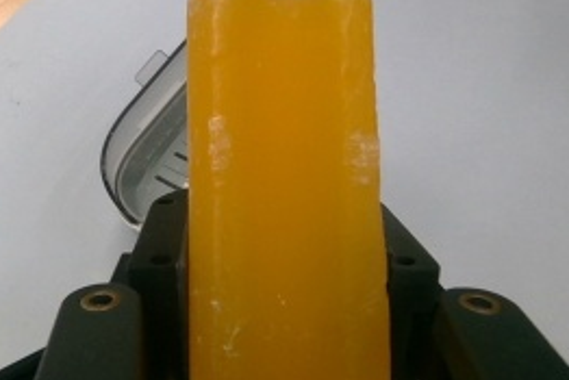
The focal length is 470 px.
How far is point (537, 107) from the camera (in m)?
0.28
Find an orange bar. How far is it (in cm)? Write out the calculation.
Pixel: (287, 246)
Edges: (190, 241), (383, 241)
Size in the image = 383 - 190 = 193 px
Real size: about 3.2 cm
Depth = focal length * real size / size in the image = 470 * 3.2 / 193 = 7.8 cm
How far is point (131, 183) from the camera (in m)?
0.23
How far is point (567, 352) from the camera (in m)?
0.23
